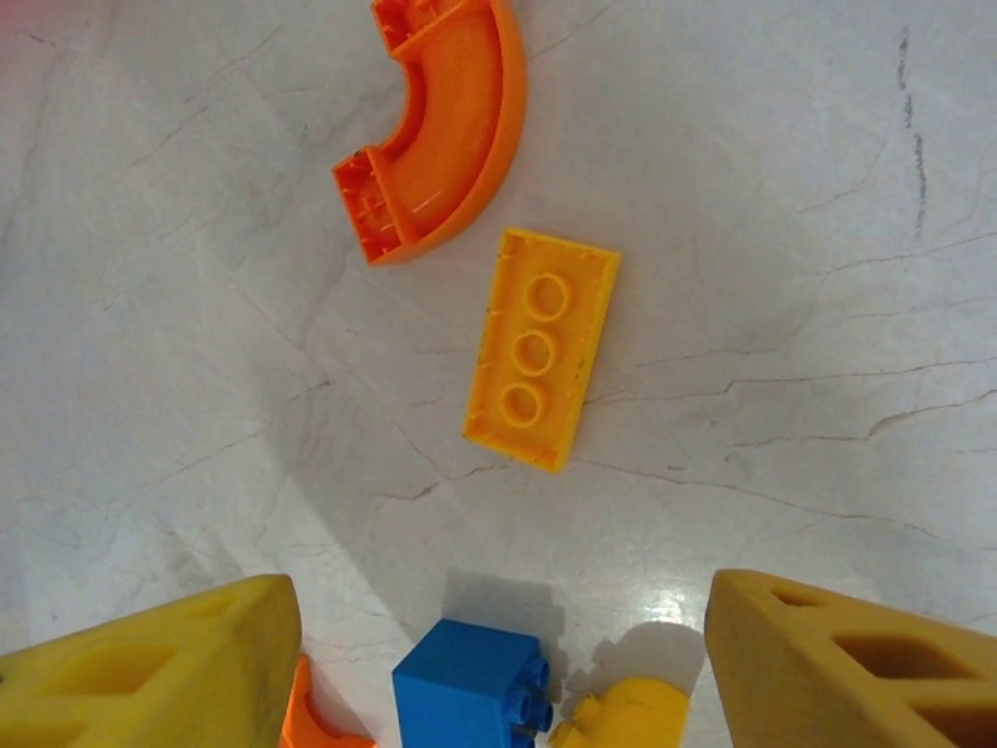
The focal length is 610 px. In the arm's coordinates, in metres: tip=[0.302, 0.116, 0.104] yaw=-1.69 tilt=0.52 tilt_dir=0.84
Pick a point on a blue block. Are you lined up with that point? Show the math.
Blue block: pixel (472, 681)
Spot straight below the gripper: (638, 447)
Gap right in the picture ≈ -0.043 m
Gap up in the picture ≈ -0.073 m
Picture right, in the arm's axes = (cos(yaw), sin(yaw)) = (cos(-1.69), sin(-1.69)) = (-0.119, -0.993)
Picture up, in the arm's axes = (-sin(yaw), cos(yaw)) = (0.993, -0.119)
Move = gap right × picture right + gap up × picture up = -0.043 × (-0.119, -0.993) + (-0.073) × (0.993, -0.119) = (-0.067, 0.051) m
Target = tip + move = (0.302, 0.116) + (-0.067, 0.051) = (0.235, 0.167) m
Distance to move = √((-0.067)² + 0.051²) = 0.084 m
Lined up (within 0.02 m)? 0.084 ≥ 0.02, so no
